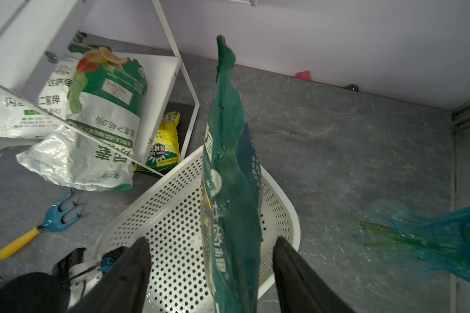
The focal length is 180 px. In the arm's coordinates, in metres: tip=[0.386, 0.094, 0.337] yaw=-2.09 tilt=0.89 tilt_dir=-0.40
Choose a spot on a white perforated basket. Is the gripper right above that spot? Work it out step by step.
White perforated basket: pixel (172, 212)
Spot straight below the gripper: (233, 236)
Gap right in the picture: about -0.137 m
Gap up in the picture: about 0.045 m
Picture right, in the arm's axes = (cos(yaw), sin(yaw)) = (cos(-2.09), sin(-2.09)) = (-0.496, -0.868)
Picture up, in the arm's axes = (-sin(yaw), cos(yaw)) = (0.868, -0.496)
Move = gap right * picture right + gap up * picture up = -0.137 * (-0.496, -0.868) + 0.045 * (0.868, -0.496) = (0.107, 0.097) m
New position = tip + move = (0.386, 0.094) + (0.107, 0.097) = (0.493, 0.191) m
Length of the move = sqrt(0.107^2 + 0.097^2) = 0.144 m
Lined up (within 0.02 m)? 0.144 >= 0.02, so no
